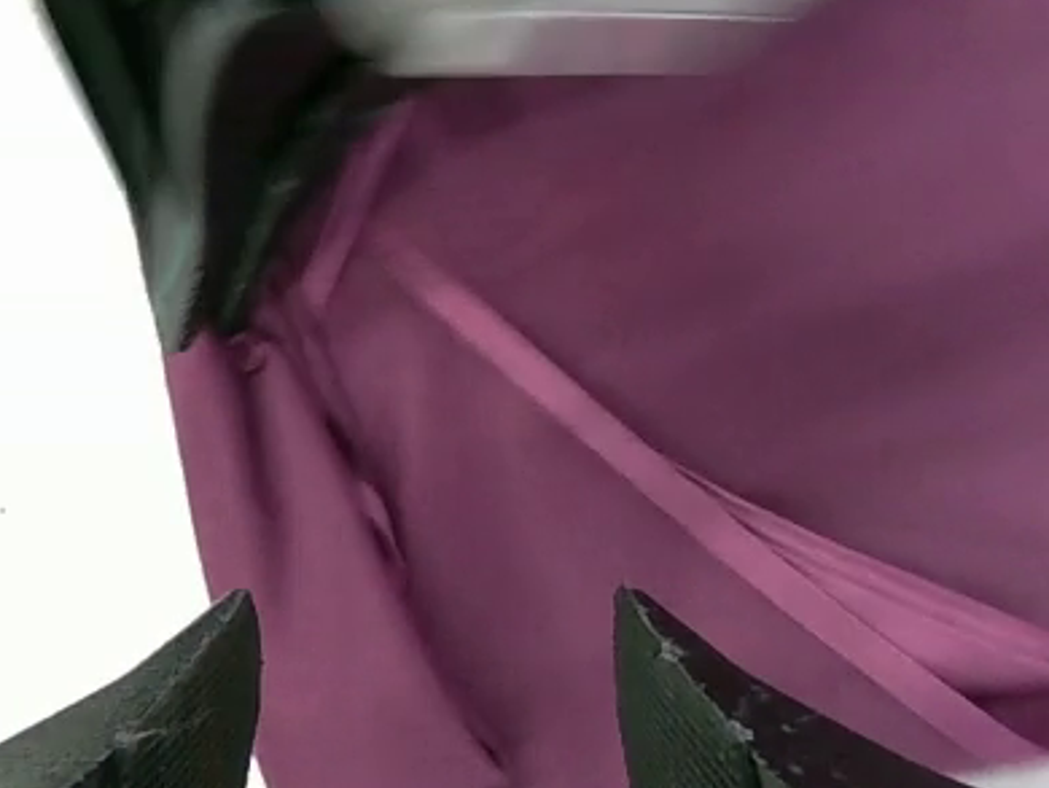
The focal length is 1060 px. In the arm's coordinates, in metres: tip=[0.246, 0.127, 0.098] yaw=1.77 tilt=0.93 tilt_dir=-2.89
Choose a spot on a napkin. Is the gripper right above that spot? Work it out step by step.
Napkin: at (746, 348)
Going straight down, the gripper lands at: (461, 602)
Gap right in the picture ≈ 0.064 m
Gap up in the picture ≈ 0.056 m
Picture right, in the arm's axes = (cos(yaw), sin(yaw)) = (cos(1.77), sin(1.77)) = (-0.198, 0.980)
Picture up, in the arm's axes = (-sin(yaw), cos(yaw)) = (-0.980, -0.198)
Move = gap right × picture right + gap up × picture up = 0.064 × (-0.198, 0.980) + 0.056 × (-0.980, -0.198) = (-0.068, 0.052) m
Target = tip + move = (0.246, 0.127) + (-0.068, 0.052) = (0.178, 0.179) m
Distance to move = √((-0.068)² + 0.052²) = 0.086 m
Lined up (within 0.02 m)? 0.086 ≥ 0.02, so no
